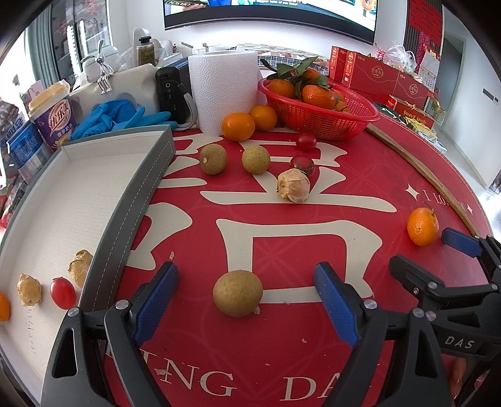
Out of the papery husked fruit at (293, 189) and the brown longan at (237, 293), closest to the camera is the brown longan.
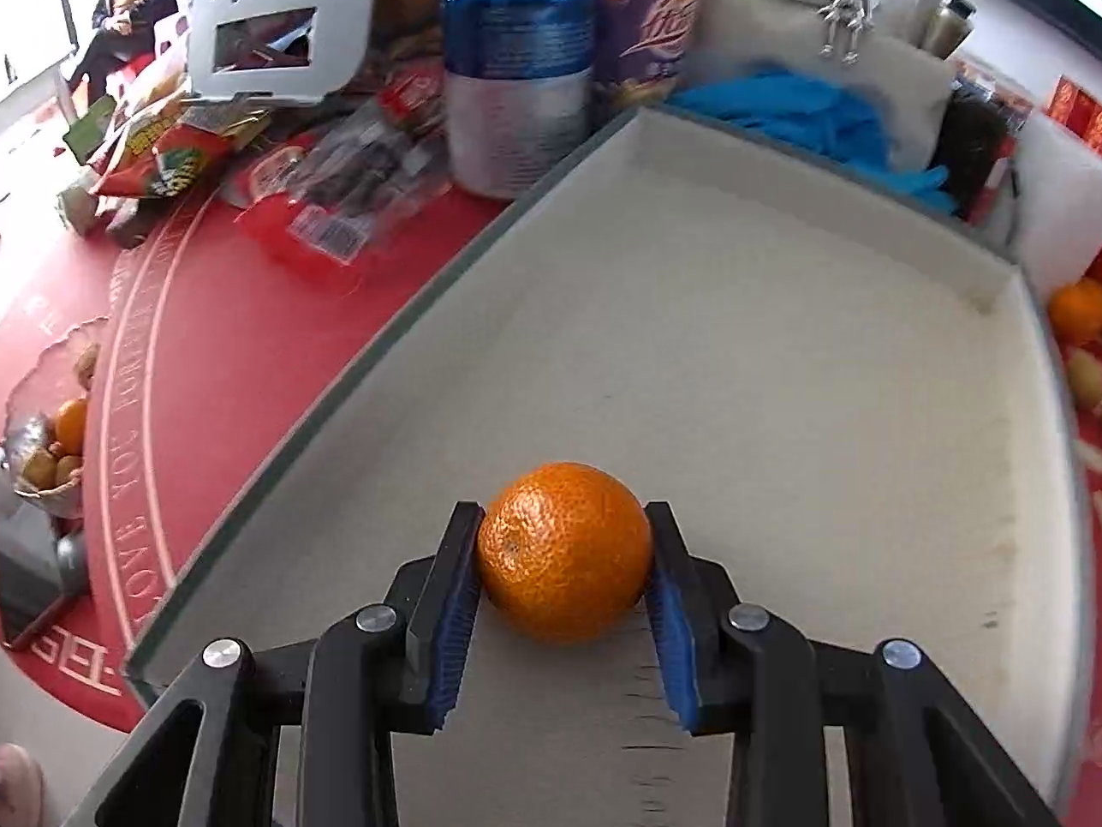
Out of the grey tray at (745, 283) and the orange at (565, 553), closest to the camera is the orange.
